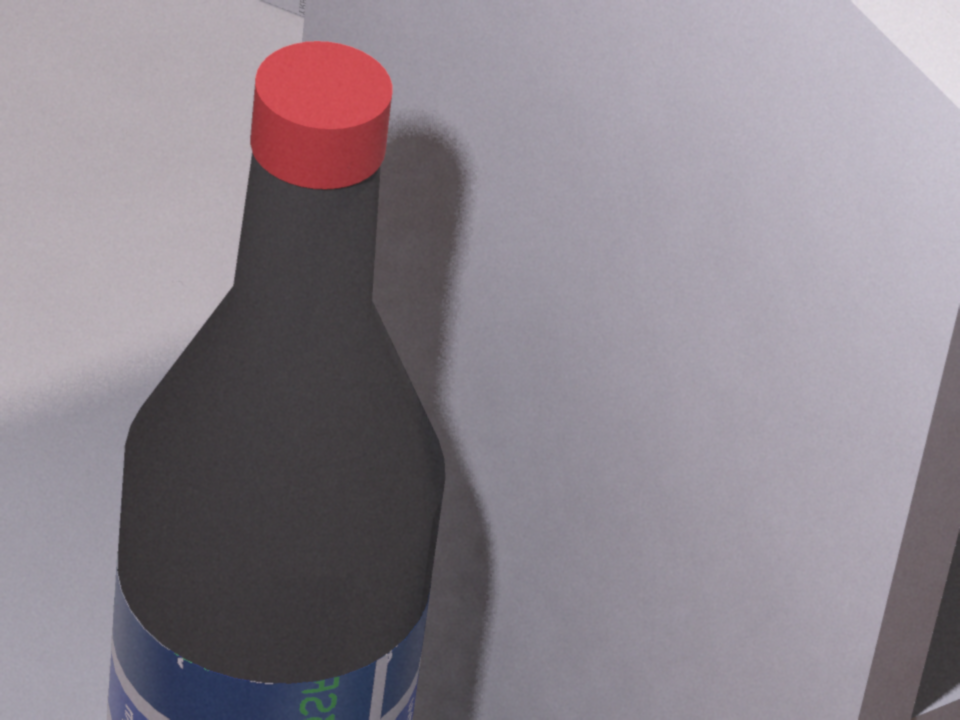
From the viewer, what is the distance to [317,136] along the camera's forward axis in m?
0.91

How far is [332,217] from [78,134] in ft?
1.47

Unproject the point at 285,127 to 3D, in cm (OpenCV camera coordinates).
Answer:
(-4.2, -5.0, 91.4)

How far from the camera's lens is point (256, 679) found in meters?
1.00

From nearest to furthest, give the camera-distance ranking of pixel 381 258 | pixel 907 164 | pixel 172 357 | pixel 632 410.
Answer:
pixel 907 164
pixel 632 410
pixel 381 258
pixel 172 357

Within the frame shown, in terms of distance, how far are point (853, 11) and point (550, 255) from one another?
0.527 ft

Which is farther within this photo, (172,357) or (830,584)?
(172,357)

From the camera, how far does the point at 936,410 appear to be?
2.878 feet

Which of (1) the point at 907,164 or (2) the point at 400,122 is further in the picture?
(2) the point at 400,122

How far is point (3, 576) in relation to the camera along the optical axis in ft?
4.00

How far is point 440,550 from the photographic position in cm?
110.0

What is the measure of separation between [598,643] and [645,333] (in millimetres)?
101

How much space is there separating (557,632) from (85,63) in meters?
0.40

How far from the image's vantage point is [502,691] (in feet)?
3.59

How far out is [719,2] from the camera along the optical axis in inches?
35.49

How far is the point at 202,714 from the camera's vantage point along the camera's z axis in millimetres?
1009

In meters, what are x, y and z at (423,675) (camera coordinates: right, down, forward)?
(-0.015, 0.084, 1.132)
